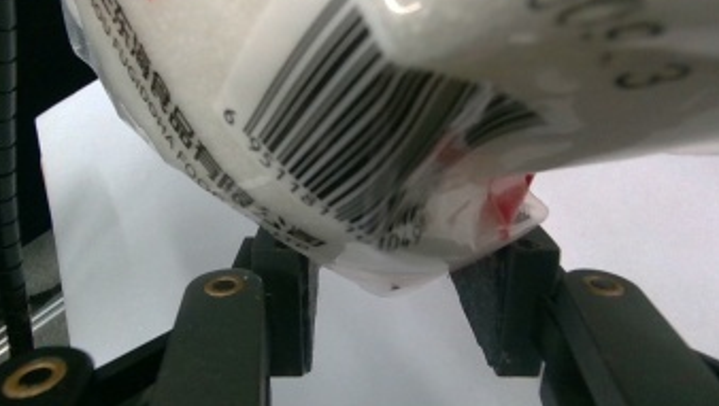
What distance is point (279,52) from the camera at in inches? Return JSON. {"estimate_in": 1.7}
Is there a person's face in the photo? No, there isn't.
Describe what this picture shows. A dark two-fingered gripper is at a clear plastic package with pale contents, a barcode and black printing, above a white surface.
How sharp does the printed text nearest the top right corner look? Somewhat blurry
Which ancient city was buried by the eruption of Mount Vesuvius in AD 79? Pompeii
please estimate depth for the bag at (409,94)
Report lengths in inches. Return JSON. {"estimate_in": 1.6}
